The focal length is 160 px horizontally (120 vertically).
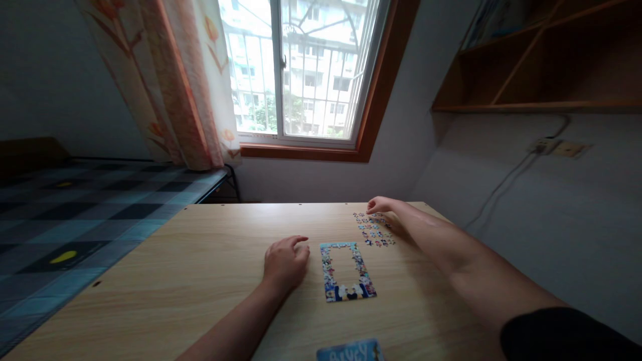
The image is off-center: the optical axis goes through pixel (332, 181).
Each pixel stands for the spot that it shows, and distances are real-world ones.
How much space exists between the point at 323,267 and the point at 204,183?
88.2cm

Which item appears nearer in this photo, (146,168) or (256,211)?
(256,211)

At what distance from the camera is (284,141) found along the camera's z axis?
1191 mm

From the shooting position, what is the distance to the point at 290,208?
0.568 metres

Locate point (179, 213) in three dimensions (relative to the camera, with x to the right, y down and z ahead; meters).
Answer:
(-0.460, 0.128, 0.483)

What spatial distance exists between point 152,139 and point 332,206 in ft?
3.582

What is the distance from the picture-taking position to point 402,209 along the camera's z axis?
403 millimetres

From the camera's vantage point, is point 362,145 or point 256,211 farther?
point 362,145

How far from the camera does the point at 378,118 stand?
1.080m

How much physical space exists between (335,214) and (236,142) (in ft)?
3.062

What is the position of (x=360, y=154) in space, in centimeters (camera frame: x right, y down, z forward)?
(21.3, -27.1, 122.9)

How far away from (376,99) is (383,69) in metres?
0.189

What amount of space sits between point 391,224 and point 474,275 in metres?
0.336

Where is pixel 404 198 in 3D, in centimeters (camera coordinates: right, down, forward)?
(61.0, 19.6, 135.9)

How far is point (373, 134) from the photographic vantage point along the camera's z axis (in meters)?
1.137

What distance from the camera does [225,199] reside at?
1200 millimetres

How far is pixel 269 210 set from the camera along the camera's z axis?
0.549 meters

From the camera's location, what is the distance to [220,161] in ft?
3.159

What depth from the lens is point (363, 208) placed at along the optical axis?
611 mm

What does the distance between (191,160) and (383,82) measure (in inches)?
49.38
